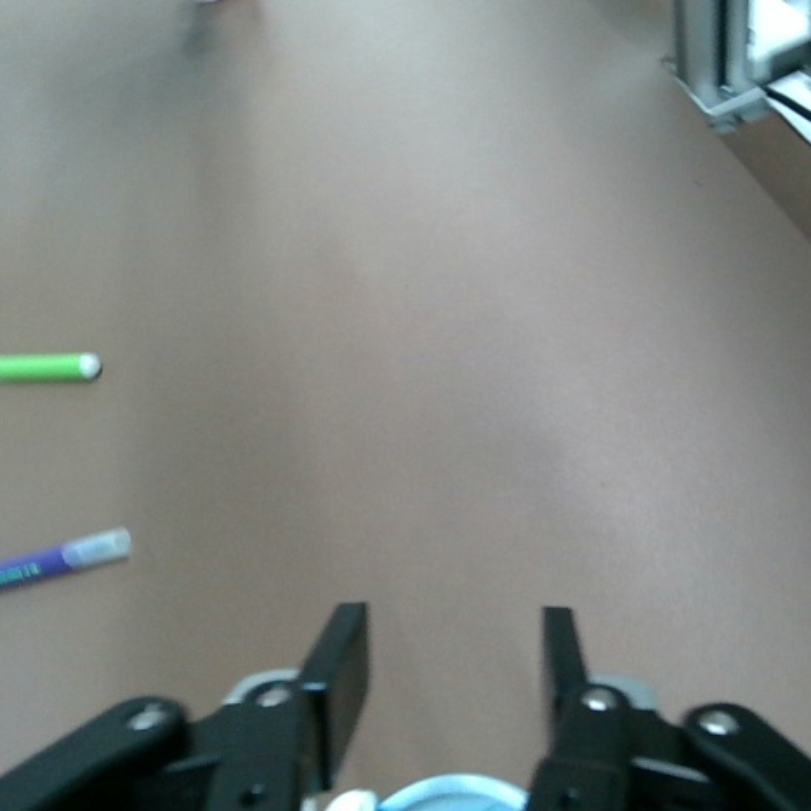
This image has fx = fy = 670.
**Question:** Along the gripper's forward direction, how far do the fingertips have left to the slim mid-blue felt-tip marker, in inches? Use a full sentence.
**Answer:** Along the tool axis, the slim mid-blue felt-tip marker sits beyond the tool tip by 9 inches.

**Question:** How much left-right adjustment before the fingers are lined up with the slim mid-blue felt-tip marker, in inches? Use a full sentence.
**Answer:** The off-center distance of the slim mid-blue felt-tip marker from the gripper centerline is 9 inches left.

